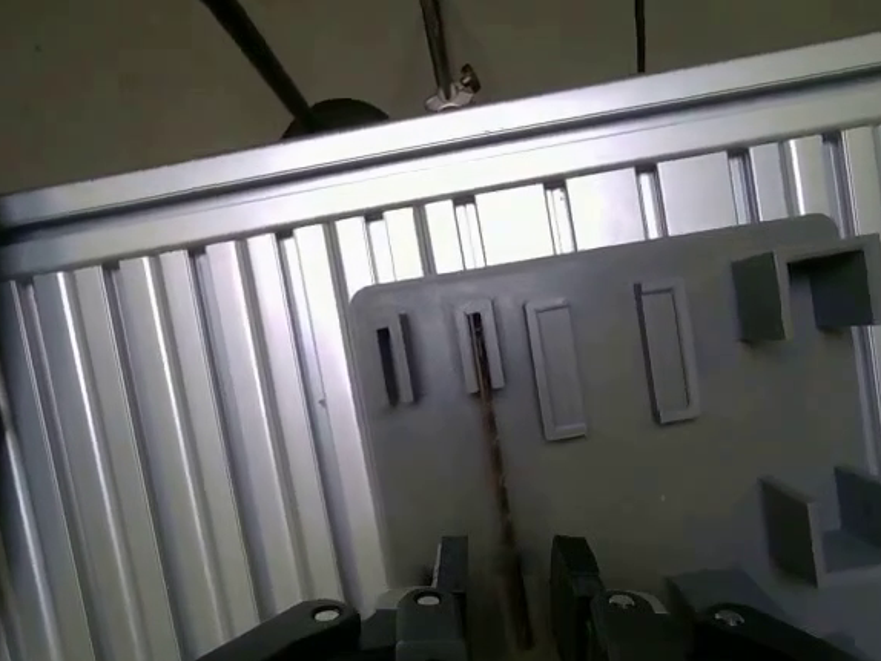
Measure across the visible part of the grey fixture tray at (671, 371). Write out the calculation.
Real size ~ 20.7 cm
Opposite edges: (379, 496), (862, 441)
Apparent size = sqrt((862 - 379)**2 + (496 - 441)**2) = 486 px
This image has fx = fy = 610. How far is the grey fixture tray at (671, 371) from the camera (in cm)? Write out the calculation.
Depth = focal length * real size / apparent size = 610 * 20.7 / 486 = 26.0 cm
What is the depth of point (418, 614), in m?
0.11
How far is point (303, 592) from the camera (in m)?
0.27
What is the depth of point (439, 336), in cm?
25.4
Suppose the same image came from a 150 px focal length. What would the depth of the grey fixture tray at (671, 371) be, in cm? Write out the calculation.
Depth = focal length * real size / apparent size = 150 * 20.7 / 486 = 6.4 cm
